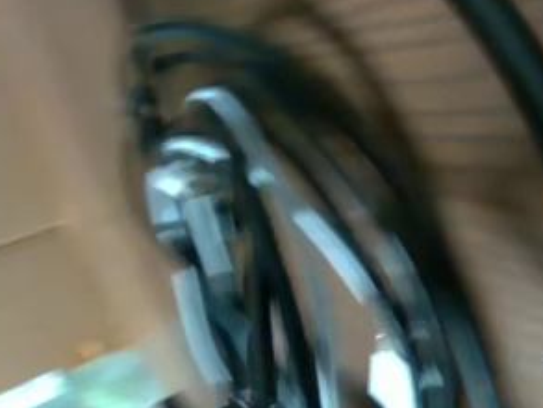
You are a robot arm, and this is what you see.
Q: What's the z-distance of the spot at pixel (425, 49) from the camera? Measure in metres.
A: 0.101
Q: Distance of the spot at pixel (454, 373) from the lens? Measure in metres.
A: 0.119
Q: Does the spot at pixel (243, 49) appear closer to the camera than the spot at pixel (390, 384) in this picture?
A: nope
